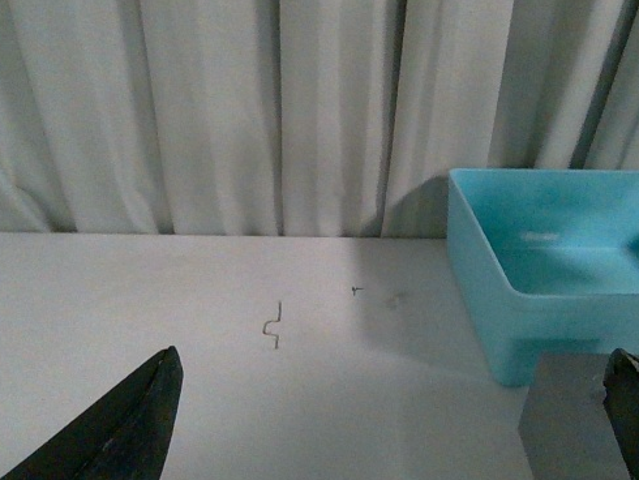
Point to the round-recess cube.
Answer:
(583,446)

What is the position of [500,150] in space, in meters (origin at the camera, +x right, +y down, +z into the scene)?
(0.207, -0.102, 0.591)

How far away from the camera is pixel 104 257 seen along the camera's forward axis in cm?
60.9

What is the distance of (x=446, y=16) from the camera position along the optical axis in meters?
0.48

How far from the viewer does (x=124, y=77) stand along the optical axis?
53.9 cm

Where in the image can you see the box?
[569,303]

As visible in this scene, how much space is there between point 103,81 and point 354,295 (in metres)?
0.34

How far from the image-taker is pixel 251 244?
63.3 centimetres

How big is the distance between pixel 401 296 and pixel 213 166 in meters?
0.25

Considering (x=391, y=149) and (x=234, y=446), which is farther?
(x=391, y=149)

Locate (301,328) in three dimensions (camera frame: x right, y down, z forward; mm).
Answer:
(-17, 85, 504)

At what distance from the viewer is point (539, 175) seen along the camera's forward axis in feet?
1.88

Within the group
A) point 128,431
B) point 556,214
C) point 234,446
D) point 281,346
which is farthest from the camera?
point 556,214

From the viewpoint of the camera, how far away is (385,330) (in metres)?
0.50

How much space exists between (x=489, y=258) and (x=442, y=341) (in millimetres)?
97

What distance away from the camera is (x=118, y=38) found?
0.52 metres

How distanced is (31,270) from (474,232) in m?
0.48

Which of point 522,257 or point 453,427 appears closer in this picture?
point 453,427

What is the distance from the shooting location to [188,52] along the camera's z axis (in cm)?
51.1
